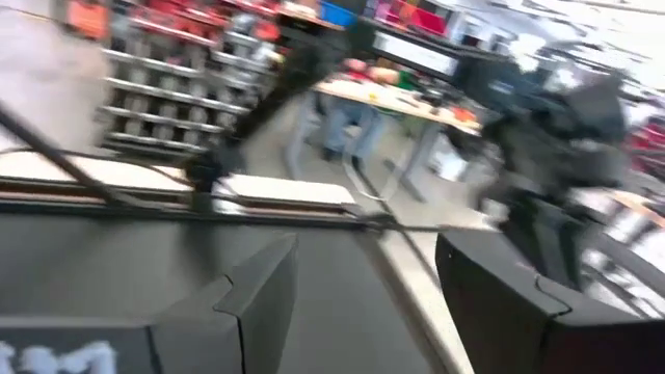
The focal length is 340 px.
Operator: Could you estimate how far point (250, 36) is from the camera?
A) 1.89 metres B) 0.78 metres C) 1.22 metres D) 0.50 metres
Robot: A
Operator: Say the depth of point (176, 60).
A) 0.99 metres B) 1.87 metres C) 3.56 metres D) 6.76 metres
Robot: B
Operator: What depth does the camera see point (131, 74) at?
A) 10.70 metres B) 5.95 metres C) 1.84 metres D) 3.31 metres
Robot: C
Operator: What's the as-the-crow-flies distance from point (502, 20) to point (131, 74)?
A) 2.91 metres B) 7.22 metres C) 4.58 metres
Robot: C
